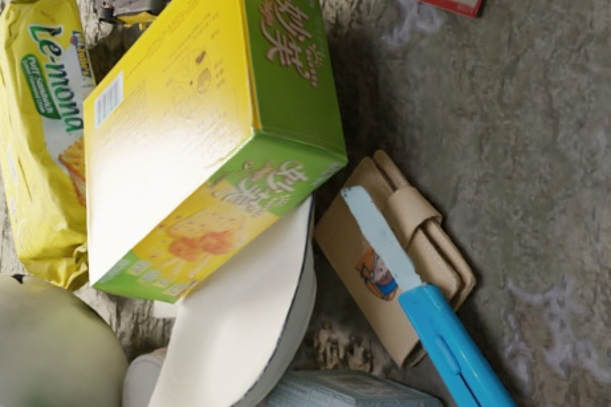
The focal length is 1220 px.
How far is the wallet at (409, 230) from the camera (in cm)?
74.7
